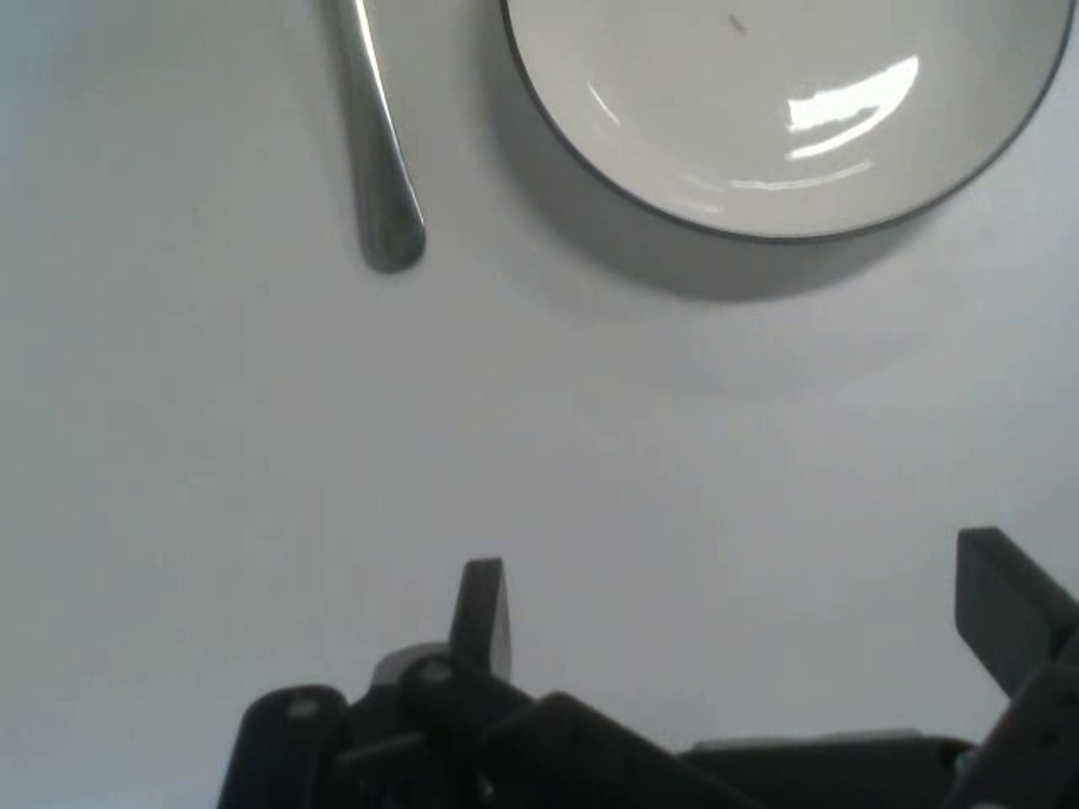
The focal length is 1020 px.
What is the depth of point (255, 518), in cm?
34.9
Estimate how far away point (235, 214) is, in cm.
35.9
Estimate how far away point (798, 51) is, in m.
0.353
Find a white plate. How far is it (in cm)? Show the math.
Pixel: (769, 118)
Opposite edges: (548, 119), (1029, 119)
Apparent size = 1029 − 548 = 481 px
Real size ≈ 15.3 cm
Distance from the camera = focal length × real size ÷ apparent size = 1020 × 15.3 ÷ 481 = 32.4 cm
